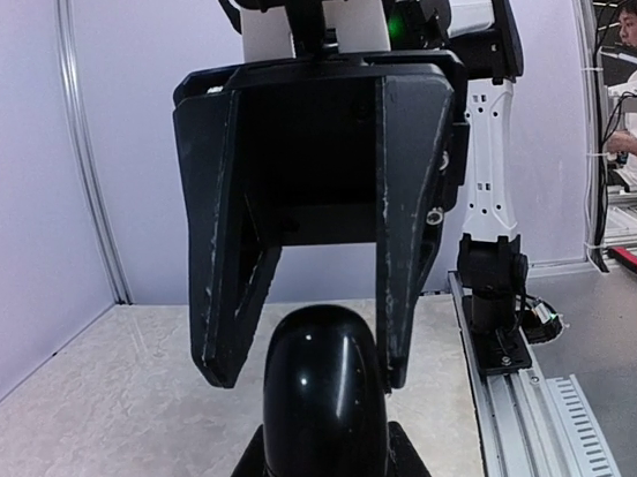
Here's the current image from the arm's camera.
In camera coordinates, point (25,328) has a depth of 0.618 meters.
In camera coordinates, point (190,115) has a depth of 0.109 meters.
In camera coordinates, point (391,402) has a depth of 0.441 meters.
In camera coordinates, the case at (328,404) has a depth of 0.063 meters.
In camera coordinates, point (140,153) has a depth of 0.789 meters.
